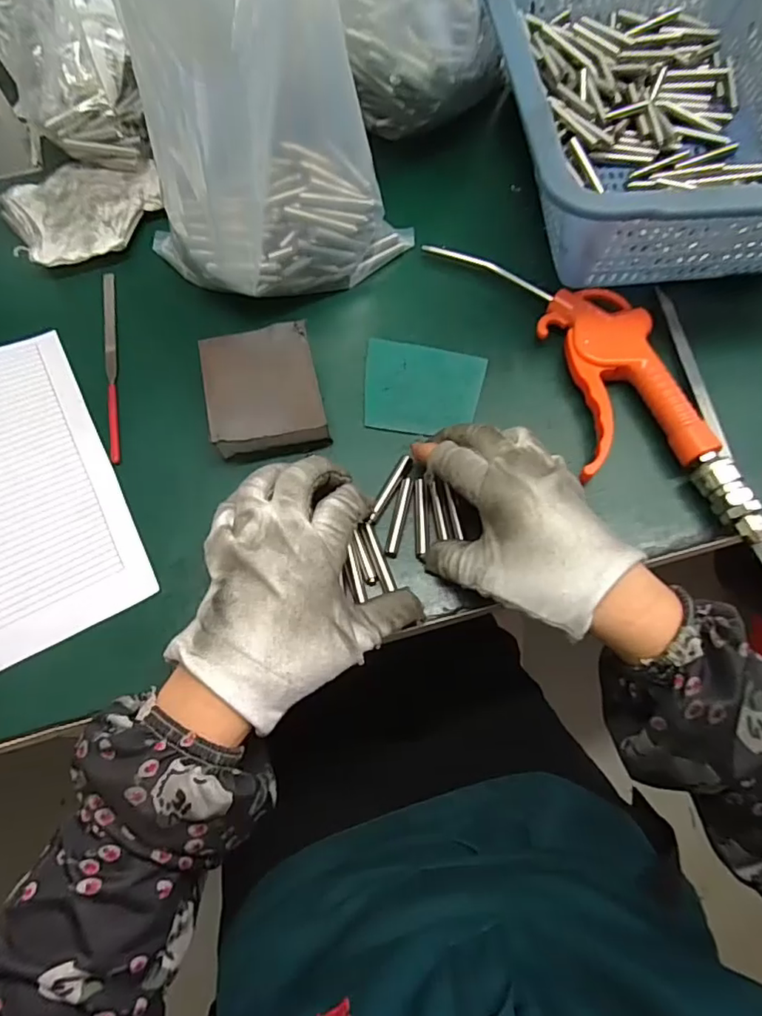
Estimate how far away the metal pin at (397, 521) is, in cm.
32.0
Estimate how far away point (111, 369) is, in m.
0.36
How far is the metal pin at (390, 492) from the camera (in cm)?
32.9
